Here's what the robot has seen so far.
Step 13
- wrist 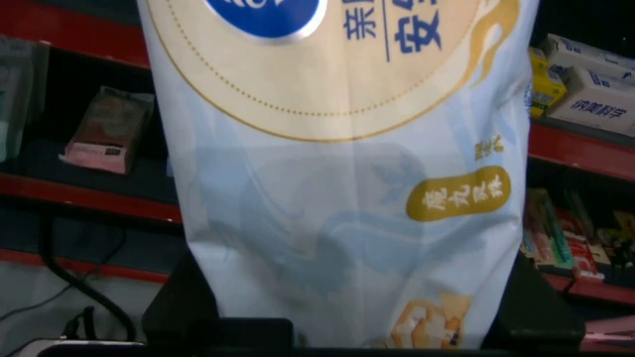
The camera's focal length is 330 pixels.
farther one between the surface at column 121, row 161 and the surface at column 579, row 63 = The surface at column 121, row 161
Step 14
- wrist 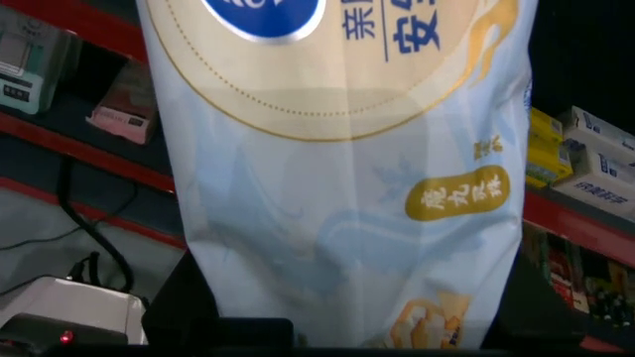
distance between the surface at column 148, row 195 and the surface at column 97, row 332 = 41.5 cm
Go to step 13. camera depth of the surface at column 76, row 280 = 97.8 cm
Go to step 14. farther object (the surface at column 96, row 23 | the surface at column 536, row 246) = The surface at column 536, row 246
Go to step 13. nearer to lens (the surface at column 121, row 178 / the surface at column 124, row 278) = The surface at column 121, row 178
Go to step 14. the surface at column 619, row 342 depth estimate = 81.9 cm
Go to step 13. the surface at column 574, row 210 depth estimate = 87.2 cm
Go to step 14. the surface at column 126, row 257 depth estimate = 106.0 cm
